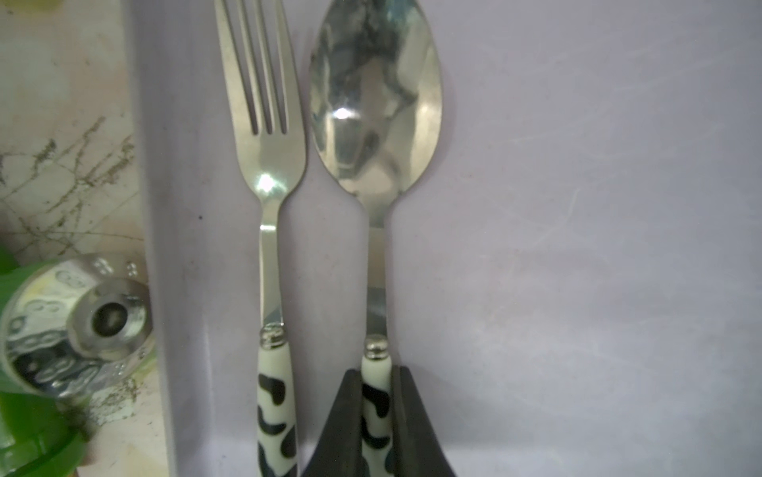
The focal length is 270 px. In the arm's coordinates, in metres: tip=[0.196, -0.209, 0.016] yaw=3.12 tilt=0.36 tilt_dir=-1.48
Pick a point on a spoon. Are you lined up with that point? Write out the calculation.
Spoon: at (385, 136)
Where the gripper would land: (377, 384)
Offset right in the image ~ 0.003 m
Offset up in the image ~ 0.079 m
Image right, in the arm's axes = (cos(yaw), sin(yaw)) = (cos(3.12), sin(3.12)) = (-1.000, 0.022)
Image up, in the arm's axes = (-sin(yaw), cos(yaw)) = (-0.022, -1.000)
Move = offset right * image right + offset up * image up = 0.003 * (-1.000, 0.022) + 0.079 * (-0.022, -1.000) = (-0.005, -0.079) m
Target = tip + move = (0.196, -0.209) + (-0.005, -0.079) = (0.191, -0.288) m
Length of the move = sqrt((-0.005)**2 + (-0.079)**2) = 0.079 m
Lined up (within 0.02 m)? 0.079 >= 0.02, so no
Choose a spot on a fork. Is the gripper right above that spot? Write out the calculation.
Fork: at (271, 146)
Where the gripper would land: (377, 384)
Offset right in the image ~ -0.034 m
Offset up in the image ~ 0.077 m
Image right, in the arm's axes = (cos(yaw), sin(yaw)) = (cos(3.12), sin(3.12)) = (-1.000, 0.022)
Image up, in the arm's axes = (-sin(yaw), cos(yaw)) = (-0.022, -1.000)
Move = offset right * image right + offset up * image up = -0.034 * (-1.000, 0.022) + 0.077 * (-0.022, -1.000) = (0.032, -0.078) m
Target = tip + move = (0.196, -0.209) + (0.032, -0.078) = (0.228, -0.287) m
Length of the move = sqrt(0.032**2 + (-0.078)**2) = 0.084 m
Lined up (within 0.02 m)? 0.084 >= 0.02, so no
